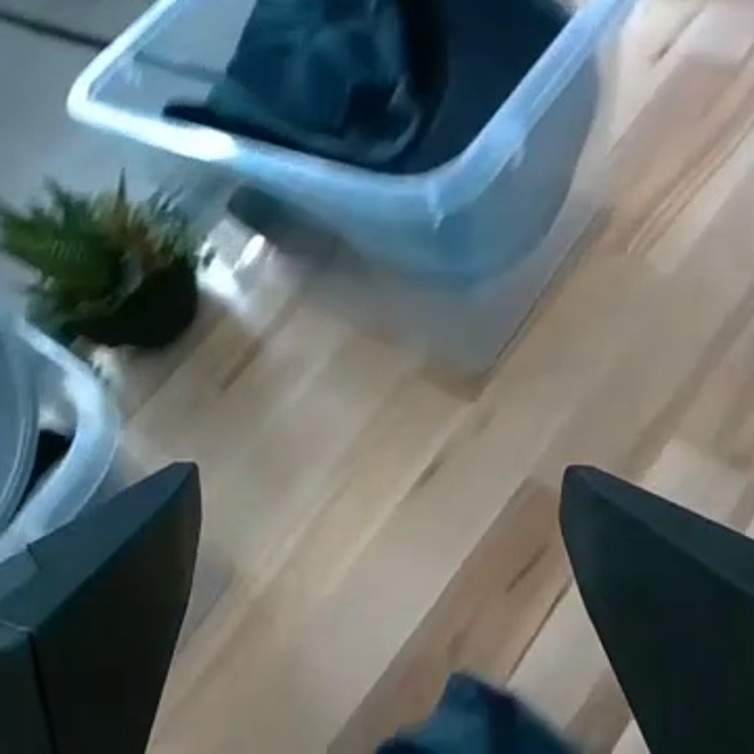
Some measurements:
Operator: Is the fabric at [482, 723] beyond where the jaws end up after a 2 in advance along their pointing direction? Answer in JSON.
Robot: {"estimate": true}
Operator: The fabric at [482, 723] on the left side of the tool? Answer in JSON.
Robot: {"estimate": false}
